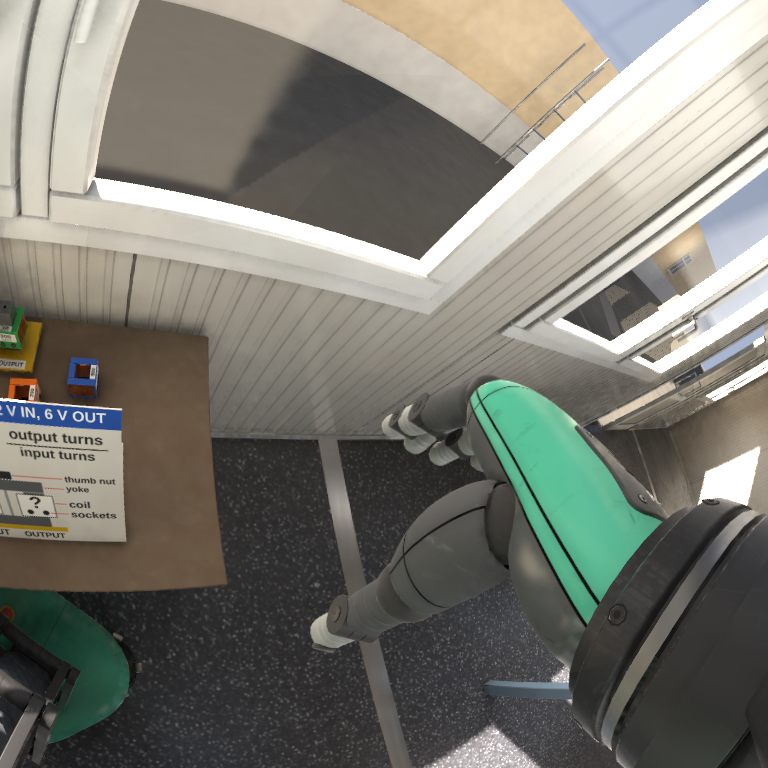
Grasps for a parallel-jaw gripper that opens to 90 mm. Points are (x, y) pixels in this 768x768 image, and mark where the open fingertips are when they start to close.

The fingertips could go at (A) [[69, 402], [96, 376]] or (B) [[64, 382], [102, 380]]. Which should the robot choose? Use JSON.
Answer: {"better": "B", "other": "finger_hits_object"}

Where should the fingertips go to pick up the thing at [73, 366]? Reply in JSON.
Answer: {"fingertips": [[65, 377], [101, 380]]}

